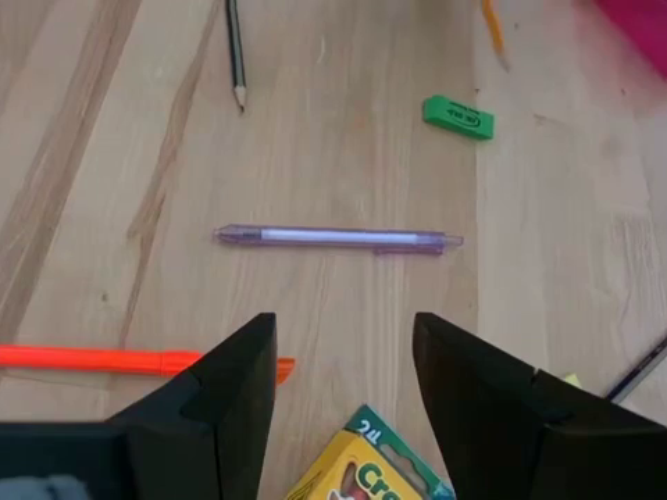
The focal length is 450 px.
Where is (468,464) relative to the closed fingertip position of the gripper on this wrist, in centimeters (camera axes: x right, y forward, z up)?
(2.1, -2.9, -1.9)

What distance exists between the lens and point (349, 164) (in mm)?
277

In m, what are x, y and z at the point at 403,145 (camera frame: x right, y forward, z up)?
(0.045, 0.294, 0.067)

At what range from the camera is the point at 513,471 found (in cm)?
6.7

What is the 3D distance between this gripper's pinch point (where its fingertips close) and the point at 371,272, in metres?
0.148

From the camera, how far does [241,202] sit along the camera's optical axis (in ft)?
0.814

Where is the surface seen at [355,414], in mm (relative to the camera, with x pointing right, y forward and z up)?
(10, 226, -82)

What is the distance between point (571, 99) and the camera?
356 mm

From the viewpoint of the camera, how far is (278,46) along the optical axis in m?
0.293

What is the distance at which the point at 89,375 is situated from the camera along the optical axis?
0.197 meters

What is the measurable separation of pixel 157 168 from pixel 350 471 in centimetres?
18.0

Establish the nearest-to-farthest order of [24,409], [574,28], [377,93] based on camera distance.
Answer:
[24,409] → [377,93] → [574,28]

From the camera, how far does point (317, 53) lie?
0.984ft

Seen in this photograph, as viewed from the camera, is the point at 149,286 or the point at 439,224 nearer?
the point at 149,286

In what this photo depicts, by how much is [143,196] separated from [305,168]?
3.65 inches

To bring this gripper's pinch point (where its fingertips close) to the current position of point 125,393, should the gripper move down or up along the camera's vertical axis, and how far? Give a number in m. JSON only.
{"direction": "down", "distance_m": 0.047}

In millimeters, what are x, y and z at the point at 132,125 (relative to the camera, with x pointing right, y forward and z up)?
(-113, 244, 70)

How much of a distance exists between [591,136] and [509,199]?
10.1cm

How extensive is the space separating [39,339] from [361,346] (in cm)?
15.6

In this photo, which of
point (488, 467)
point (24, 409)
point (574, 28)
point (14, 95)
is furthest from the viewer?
point (574, 28)

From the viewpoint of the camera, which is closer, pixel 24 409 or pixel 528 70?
pixel 24 409

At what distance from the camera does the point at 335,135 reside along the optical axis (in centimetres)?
28.1

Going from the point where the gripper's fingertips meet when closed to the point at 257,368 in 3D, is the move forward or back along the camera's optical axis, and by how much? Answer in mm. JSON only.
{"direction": "back", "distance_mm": 31}

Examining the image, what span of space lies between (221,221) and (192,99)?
0.080 m

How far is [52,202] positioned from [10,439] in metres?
0.222

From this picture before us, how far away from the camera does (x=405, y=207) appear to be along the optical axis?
0.278 m

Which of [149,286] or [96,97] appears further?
[96,97]
